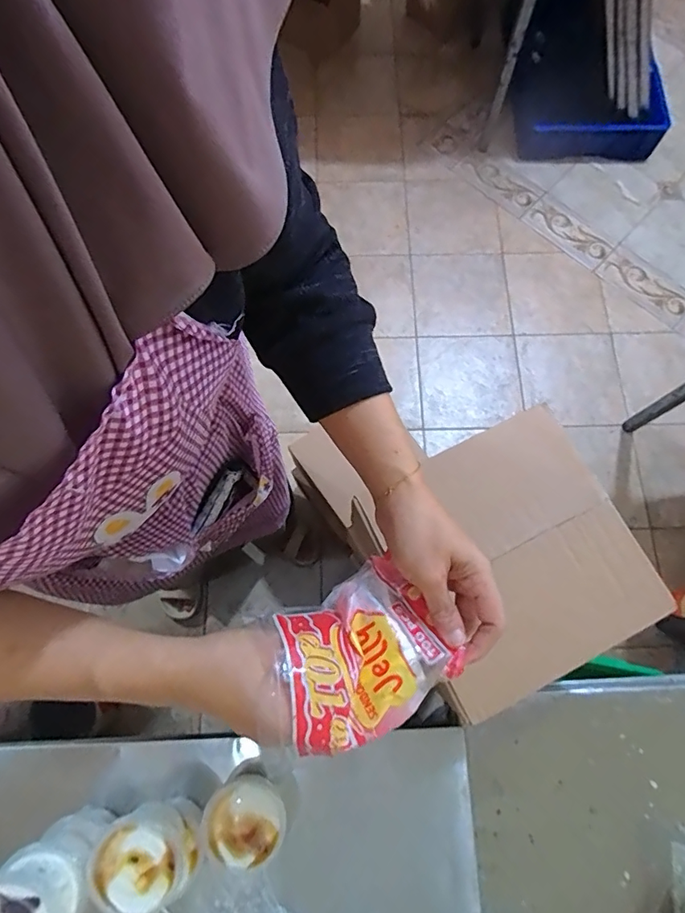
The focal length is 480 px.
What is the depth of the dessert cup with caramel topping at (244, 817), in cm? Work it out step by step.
Edges: (244, 774), (244, 872)
True span ≈ 9.4 cm
Span in pixels = 872 - 774 = 98 px
Distance from the camera = focal length · true span / span in pixels = 480 · 9.4 / 98 = 46.0 cm
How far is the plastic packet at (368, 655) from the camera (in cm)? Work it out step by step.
Edges: (294, 747), (462, 649)
True span ≈ 13.8 cm
Span in pixels = √((462 - 294)² + (747 - 649)²) = 194 px
Distance from the camera = focal length · true span / span in pixels = 480 · 13.8 / 194 = 34.1 cm
